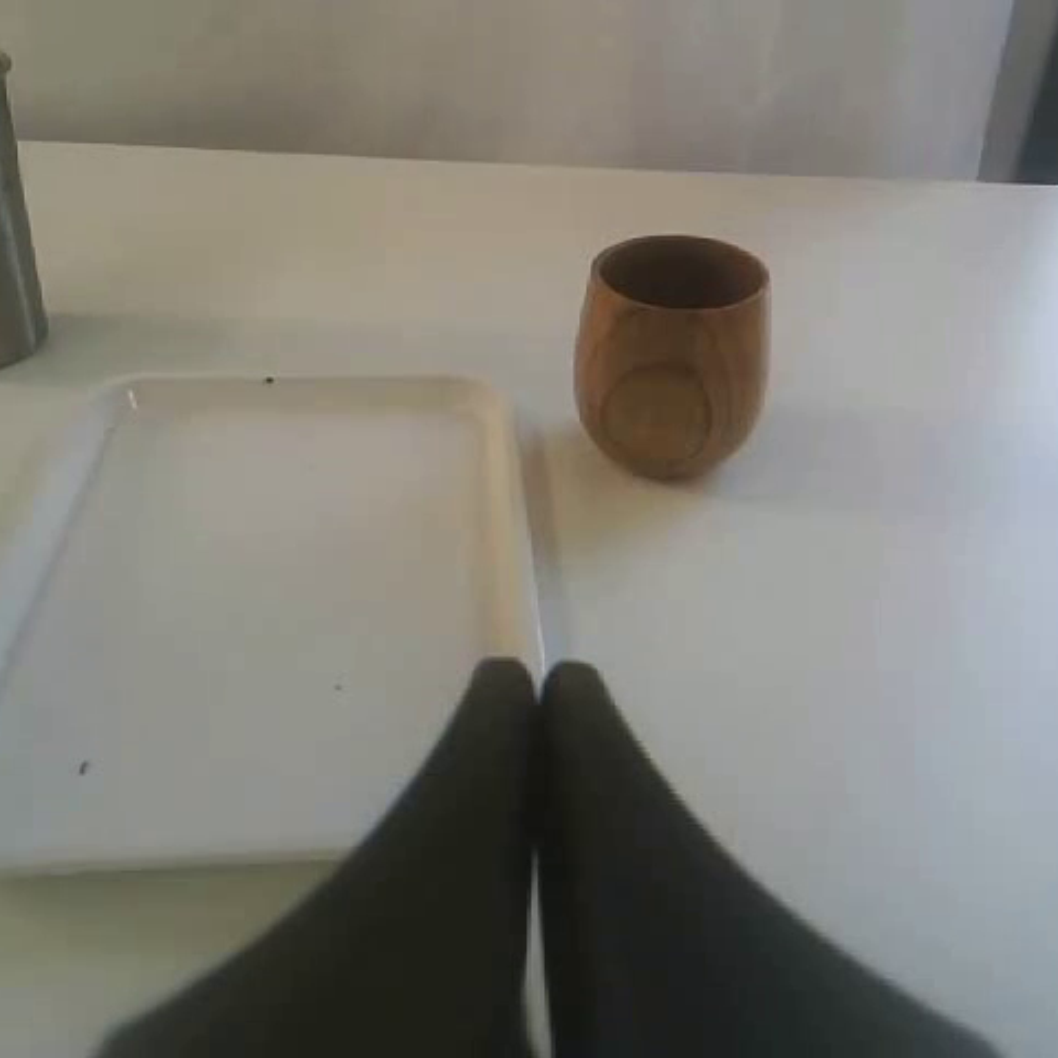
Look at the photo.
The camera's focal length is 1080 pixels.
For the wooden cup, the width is 76 mm.
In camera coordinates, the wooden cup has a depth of 410 mm.
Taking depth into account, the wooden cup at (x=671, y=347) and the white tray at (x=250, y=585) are 179 mm apart.
